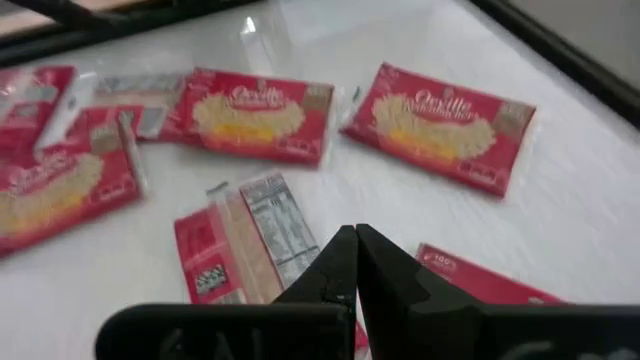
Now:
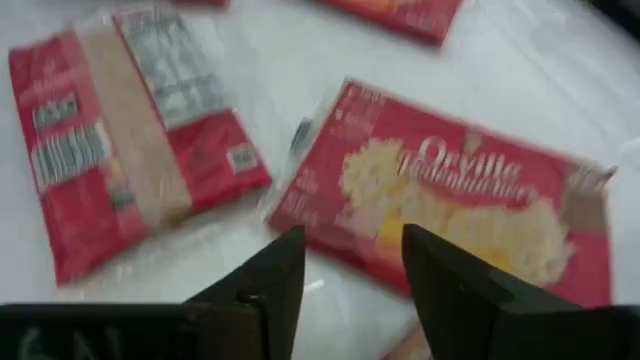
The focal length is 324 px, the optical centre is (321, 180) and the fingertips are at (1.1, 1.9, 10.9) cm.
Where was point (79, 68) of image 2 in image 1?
[221, 239]
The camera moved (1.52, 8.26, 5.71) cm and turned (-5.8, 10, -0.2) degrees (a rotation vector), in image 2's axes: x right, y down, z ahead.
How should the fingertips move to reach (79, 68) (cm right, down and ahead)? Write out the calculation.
Match in image 1: (221, 239)
Lens distortion: small
With the camera's turn undone = (221, 239) rotated by (5.8, -10, 0.2) degrees = (157, 208)
Disparity in y = 208 - 68 = 140 px
Pixels from centre = 208 - 180 = 28 px
Depth = (focal length · move down - pixels from centre · move ahead) / disparity = (324 · 8.26 - 28 · 5.71) / 140 = (2676.24 - 159.88) / 140 = 2516.36 / 140 = 18.0 cm
Right of the camera ≈ -13.6 cm
Down from the camera ≈ -6.3 cm
Offset = (right, down, depth) - fingertips = (-13.6, -6.3, 18.0) - (1.1, 1.9, 10.9) = (-14.7, -8.2, 7.1) cm
Would closing now pinch that exact spot? no
